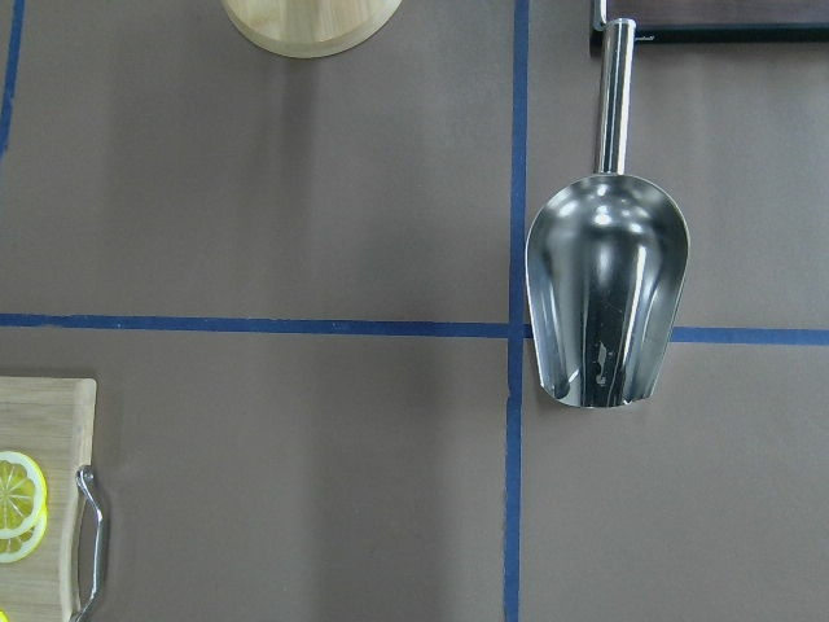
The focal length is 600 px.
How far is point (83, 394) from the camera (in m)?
0.427
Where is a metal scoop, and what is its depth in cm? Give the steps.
Position in the image: (609, 239)
Edge pixels: (606, 26), (606, 406)
Apparent size = 406 − 26 = 380 px
Physical size ≈ 23.4 cm
Distance = focal length × physical size / apparent size = 600 × 23.4 / 380 = 36.9 cm
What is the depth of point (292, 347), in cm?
42.5
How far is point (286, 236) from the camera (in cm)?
43.4
